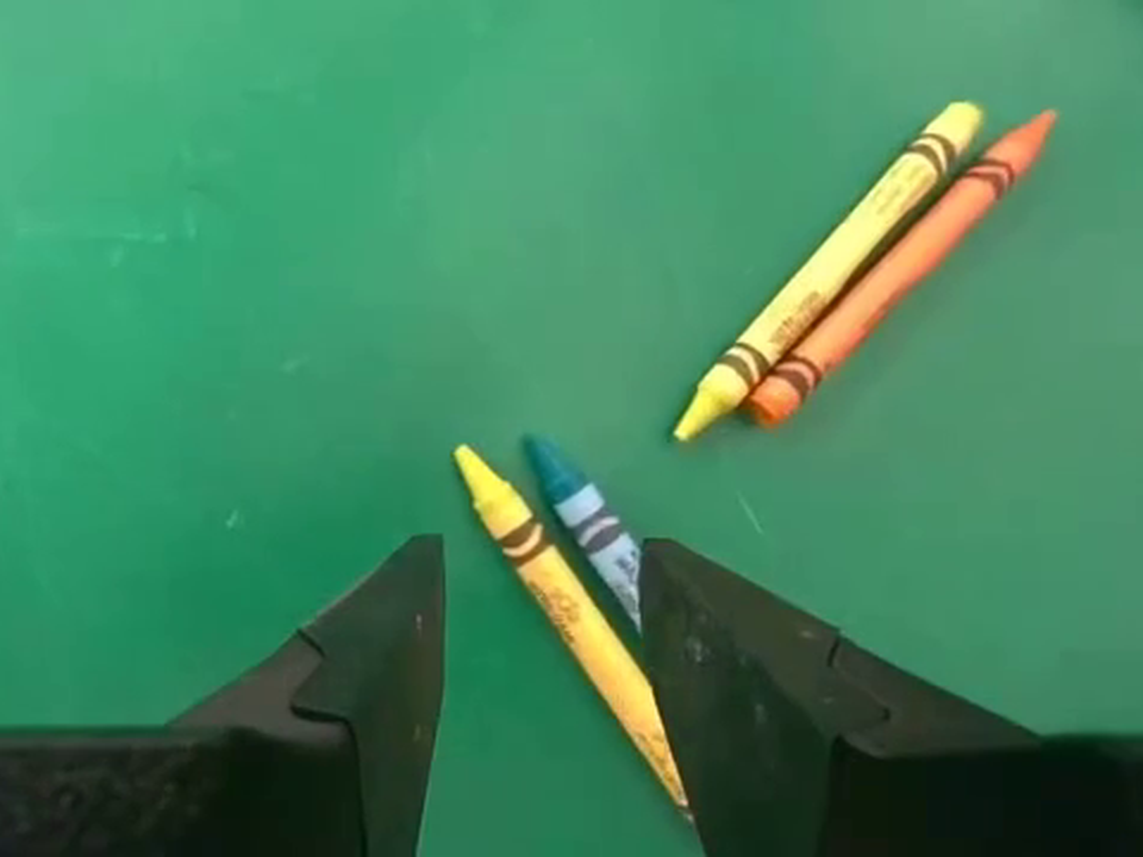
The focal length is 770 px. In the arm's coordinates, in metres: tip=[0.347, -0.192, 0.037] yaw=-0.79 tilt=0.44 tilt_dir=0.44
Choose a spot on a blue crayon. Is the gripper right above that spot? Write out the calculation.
Blue crayon: at (572, 496)
Spot straight below the gripper: (504, 550)
Gap right in the picture ≈ 0.014 m
Gap up in the picture ≈ 0.010 m
Picture right, in the arm's axes = (cos(yaw), sin(yaw)) = (cos(-0.79), sin(-0.79)) = (0.704, -0.710)
Picture up, in the arm's axes = (-sin(yaw), cos(yaw)) = (0.710, 0.704)
Move = gap right · picture right + gap up · picture up = 0.014 · (0.704, -0.710) + 0.010 · (0.710, 0.704) = (0.017, -0.003) m
Goal = tip + move = (0.347, -0.192) + (0.017, -0.003) = (0.364, -0.195) m
Distance to move = √(0.017² + (-0.003)²) = 0.017 m
Lined up (within 0.02 m)? 0.017 < 0.02, so yes
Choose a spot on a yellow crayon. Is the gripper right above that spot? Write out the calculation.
Yellow crayon: at (937, 146)
Spot straight below the gripper: (504, 550)
Gap right in the picture ≈ 0.089 m
Gap up in the picture ≈ 0.080 m
Picture right, in the arm's axes = (cos(yaw), sin(yaw)) = (cos(-0.79), sin(-0.79)) = (0.704, -0.710)
Picture up, in the arm's axes = (-sin(yaw), cos(yaw)) = (0.710, 0.704)
Move = gap right · picture right + gap up · picture up = 0.089 · (0.704, -0.710) + 0.080 · (0.710, 0.704) = (0.119, -0.007) m
Goal = tip + move = (0.347, -0.192) + (0.119, -0.007) = (0.466, -0.199) m
Distance to move = √(0.119² + (-0.007)²) = 0.119 m
Lined up (within 0.02 m)? 0.119 ≥ 0.02, so no
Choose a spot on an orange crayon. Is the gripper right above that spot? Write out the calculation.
Orange crayon: at (984, 182)
Spot straight below the gripper: (504, 550)
Gap right in the picture ≈ 0.099 m
Gap up in the picture ≈ 0.072 m
Picture right, in the arm's axes = (cos(yaw), sin(yaw)) = (cos(-0.79), sin(-0.79)) = (0.704, -0.710)
Picture up, in the arm's axes = (-sin(yaw), cos(yaw)) = (0.710, 0.704)
Move = gap right · picture right + gap up · picture up = 0.099 · (0.704, -0.710) + 0.072 · (0.710, 0.704) = (0.121, -0.020) m
Goal = tip + move = (0.347, -0.192) + (0.121, -0.020) = (0.468, -0.212) m
Distance to move = √(0.121² + (-0.020)²) = 0.123 m
Lined up (within 0.02 m)? 0.123 ≥ 0.02, so no
